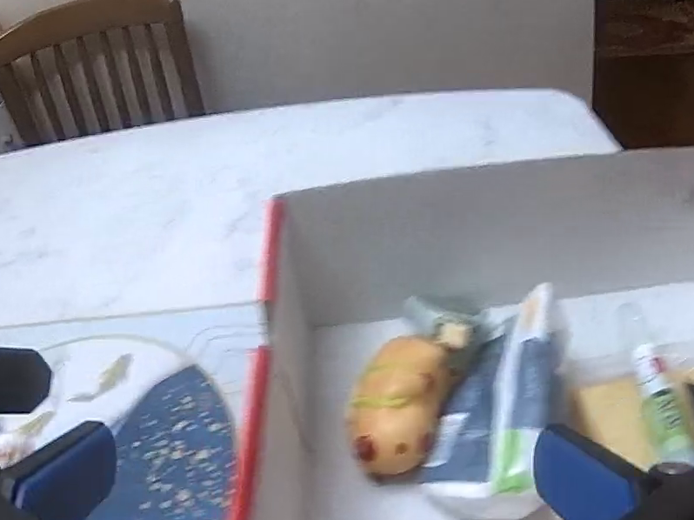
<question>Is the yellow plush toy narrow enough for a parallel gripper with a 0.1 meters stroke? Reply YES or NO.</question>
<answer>YES.</answer>
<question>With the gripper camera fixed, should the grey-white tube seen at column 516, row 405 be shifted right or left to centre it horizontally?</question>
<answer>Left.</answer>
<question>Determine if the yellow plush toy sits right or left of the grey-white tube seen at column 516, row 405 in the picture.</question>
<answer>Left.</answer>
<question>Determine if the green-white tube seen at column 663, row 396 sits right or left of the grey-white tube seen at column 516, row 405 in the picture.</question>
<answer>Right.</answer>
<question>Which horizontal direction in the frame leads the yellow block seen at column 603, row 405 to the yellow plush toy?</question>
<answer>Left.</answer>
